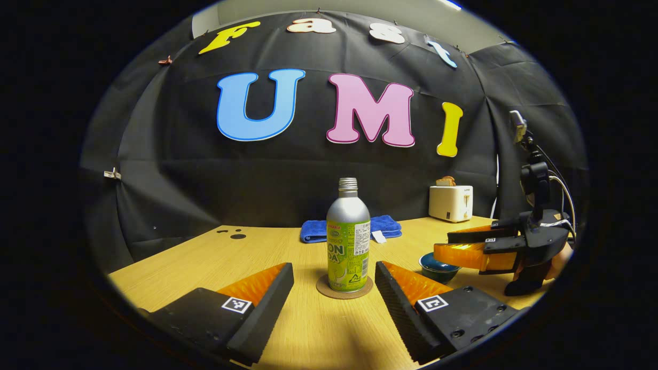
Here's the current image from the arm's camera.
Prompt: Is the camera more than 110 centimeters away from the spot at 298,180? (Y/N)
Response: N

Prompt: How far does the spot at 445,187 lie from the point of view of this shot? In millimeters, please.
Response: 529 millimeters

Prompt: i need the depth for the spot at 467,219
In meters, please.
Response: 0.483 meters

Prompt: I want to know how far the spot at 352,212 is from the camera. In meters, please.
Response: 0.204 meters

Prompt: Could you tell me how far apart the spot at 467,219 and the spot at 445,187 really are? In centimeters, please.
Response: 17.3 centimeters

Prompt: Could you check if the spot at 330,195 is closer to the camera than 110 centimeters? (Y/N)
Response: Y

